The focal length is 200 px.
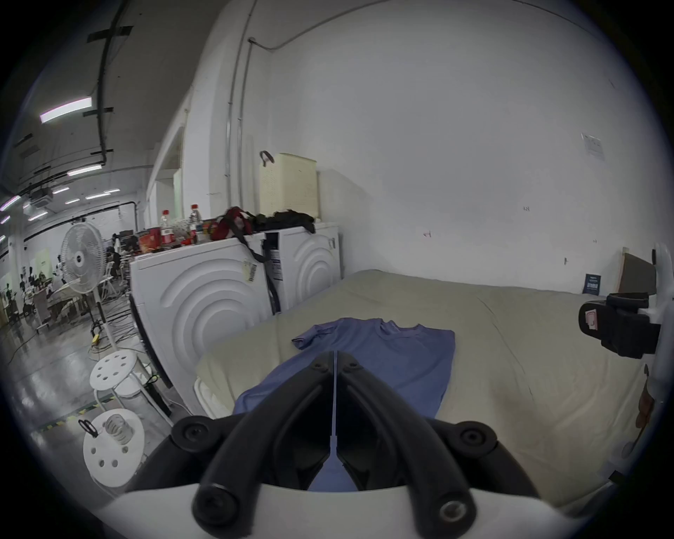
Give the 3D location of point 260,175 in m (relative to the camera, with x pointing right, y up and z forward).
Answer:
(-0.529, 0.657, 1.217)

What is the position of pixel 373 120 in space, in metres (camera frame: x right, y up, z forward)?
(0.253, 1.057, 1.132)

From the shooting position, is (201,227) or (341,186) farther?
(341,186)

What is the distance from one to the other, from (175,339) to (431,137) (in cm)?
163.4

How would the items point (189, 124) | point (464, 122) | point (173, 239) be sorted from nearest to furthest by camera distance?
point (173, 239)
point (464, 122)
point (189, 124)

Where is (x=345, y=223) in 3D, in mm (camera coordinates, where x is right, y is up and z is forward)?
(64, 348, 1460)

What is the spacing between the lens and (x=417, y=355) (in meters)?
0.491

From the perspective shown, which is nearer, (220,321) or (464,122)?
(220,321)

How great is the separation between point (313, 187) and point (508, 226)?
1.345 m

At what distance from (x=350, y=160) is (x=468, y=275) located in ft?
3.700

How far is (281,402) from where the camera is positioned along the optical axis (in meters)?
0.062

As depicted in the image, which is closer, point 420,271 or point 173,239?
point 173,239

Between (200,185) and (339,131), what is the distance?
1256 millimetres

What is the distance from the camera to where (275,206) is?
1201mm

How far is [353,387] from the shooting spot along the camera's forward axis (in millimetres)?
75

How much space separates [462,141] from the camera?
0.887m

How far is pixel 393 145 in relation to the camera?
44.12 inches

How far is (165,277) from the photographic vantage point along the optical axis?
0.475m

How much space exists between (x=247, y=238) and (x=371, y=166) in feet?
3.198

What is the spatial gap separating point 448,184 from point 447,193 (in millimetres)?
60

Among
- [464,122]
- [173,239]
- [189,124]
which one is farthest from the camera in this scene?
[189,124]

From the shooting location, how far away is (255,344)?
1.892 feet

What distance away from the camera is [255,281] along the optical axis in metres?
0.807
